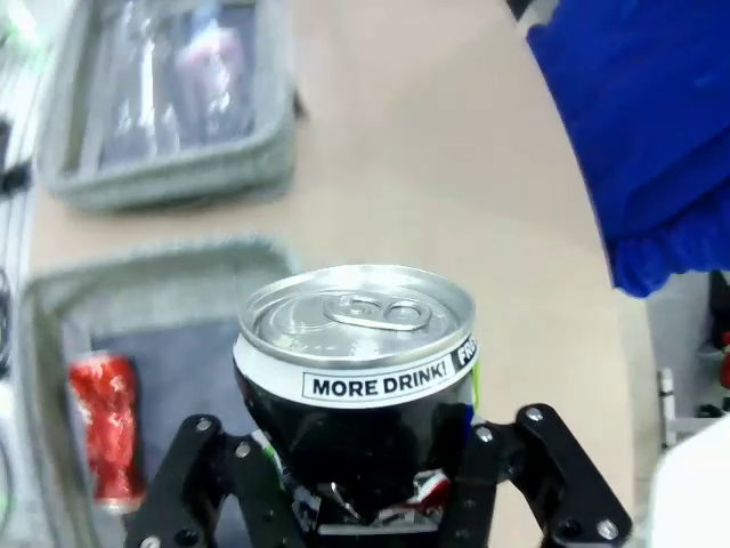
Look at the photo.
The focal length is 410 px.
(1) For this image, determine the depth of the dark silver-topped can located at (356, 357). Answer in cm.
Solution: ~9.4 centimeters.
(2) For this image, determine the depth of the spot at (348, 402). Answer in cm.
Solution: ~9.0 centimeters.
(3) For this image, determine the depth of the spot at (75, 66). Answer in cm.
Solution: ~29.6 centimeters.
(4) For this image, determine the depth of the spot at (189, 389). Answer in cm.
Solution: ~30.1 centimeters.
